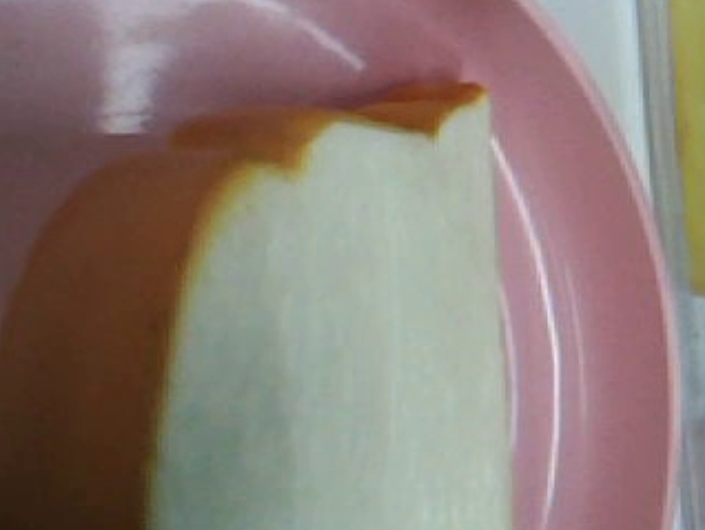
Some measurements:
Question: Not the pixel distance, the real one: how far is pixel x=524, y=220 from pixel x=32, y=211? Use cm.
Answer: Close to 10 cm.

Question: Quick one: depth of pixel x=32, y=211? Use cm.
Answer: It's about 18 cm away.

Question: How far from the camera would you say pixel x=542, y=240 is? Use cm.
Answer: Maybe 23 cm.

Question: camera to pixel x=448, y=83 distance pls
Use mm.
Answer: Depth: 204 mm.

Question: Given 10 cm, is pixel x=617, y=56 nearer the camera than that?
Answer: No

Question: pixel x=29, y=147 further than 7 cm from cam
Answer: Yes

